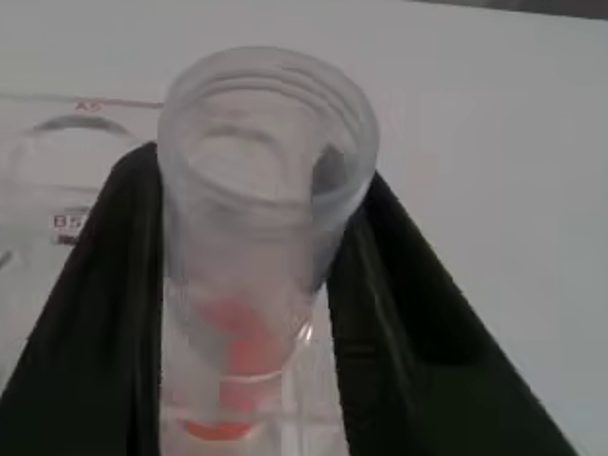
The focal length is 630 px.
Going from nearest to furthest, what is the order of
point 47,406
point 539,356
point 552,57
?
point 47,406
point 539,356
point 552,57

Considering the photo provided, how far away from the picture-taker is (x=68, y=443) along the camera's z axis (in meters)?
0.065

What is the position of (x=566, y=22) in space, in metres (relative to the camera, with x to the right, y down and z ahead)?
(0.129, -0.104, 0.340)

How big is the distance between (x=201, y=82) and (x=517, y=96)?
0.732 ft

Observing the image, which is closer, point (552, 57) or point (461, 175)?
point (461, 175)

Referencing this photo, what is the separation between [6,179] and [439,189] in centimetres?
16.0

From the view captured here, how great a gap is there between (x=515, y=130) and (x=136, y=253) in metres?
0.224

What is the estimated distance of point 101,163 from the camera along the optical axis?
220 millimetres

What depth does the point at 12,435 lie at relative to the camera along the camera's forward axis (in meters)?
0.064

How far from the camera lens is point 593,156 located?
282 millimetres

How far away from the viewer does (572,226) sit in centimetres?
25.5

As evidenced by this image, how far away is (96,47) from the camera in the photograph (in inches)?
10.07

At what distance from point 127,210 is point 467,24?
0.869 ft

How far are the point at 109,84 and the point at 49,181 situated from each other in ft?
0.185

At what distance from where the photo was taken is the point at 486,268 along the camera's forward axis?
0.233 meters

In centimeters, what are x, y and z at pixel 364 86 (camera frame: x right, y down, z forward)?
(2.5, -6.1, 27.8)

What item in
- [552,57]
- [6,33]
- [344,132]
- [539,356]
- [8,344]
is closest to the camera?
[344,132]

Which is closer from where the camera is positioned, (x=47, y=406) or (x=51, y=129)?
(x=47, y=406)

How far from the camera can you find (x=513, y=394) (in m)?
0.082

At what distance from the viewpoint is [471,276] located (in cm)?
22.9

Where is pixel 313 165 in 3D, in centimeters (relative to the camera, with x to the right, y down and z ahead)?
(0.1, -1.1, 11.5)

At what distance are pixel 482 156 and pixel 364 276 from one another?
18.4 centimetres

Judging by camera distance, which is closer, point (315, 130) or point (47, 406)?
point (47, 406)
